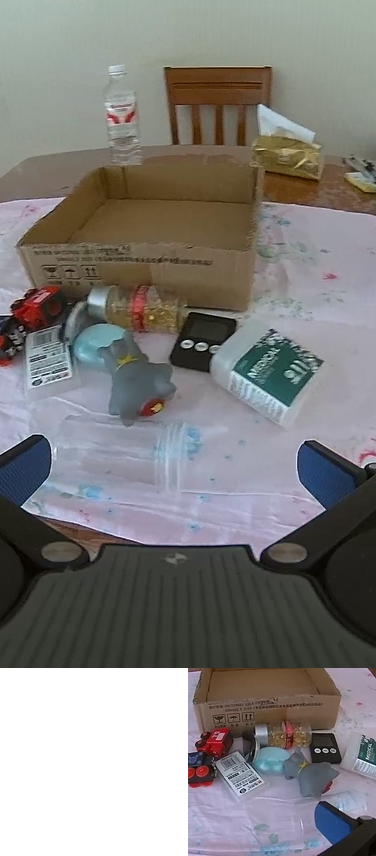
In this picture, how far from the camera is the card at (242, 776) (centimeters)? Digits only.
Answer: 34.7
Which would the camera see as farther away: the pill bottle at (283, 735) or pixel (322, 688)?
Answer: pixel (322, 688)
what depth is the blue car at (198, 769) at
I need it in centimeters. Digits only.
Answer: 32.5
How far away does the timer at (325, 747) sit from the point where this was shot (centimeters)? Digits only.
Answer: 40.5
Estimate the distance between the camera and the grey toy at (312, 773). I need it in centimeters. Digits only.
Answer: 32.7
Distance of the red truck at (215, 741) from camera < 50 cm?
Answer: Yes.
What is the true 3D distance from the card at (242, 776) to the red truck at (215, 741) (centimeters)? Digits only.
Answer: 6.9
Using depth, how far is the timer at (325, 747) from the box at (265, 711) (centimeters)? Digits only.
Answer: 11.9
